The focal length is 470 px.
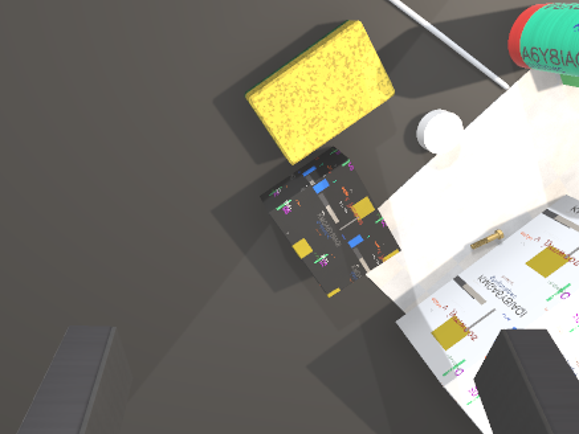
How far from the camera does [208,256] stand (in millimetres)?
426

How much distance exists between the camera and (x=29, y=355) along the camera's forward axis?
1.386 ft

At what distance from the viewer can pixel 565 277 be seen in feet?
1.407

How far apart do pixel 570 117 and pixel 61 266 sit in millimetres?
487

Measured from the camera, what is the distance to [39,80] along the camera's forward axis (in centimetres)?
33.5

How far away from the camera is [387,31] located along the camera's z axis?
15.08 inches

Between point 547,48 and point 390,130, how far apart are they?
0.433ft

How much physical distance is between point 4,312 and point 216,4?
315mm

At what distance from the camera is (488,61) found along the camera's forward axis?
1.362ft

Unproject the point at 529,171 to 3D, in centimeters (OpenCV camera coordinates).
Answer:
(23.6, -4.5, 47.2)

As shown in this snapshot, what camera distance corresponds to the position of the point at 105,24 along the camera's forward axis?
0.332 m

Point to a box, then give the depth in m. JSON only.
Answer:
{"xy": [330, 221], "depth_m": 0.394}

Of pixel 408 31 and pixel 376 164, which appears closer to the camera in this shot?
pixel 408 31

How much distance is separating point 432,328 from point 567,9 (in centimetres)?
29.8

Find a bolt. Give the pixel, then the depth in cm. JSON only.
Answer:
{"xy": [489, 238], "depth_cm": 48.6}

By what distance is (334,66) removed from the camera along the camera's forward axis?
1.176 ft

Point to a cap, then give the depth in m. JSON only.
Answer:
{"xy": [440, 131], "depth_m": 0.416}

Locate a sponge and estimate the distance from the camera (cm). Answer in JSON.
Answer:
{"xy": [321, 91], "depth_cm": 36.4}

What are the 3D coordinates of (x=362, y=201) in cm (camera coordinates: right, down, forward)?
(6.0, -1.3, 39.4)
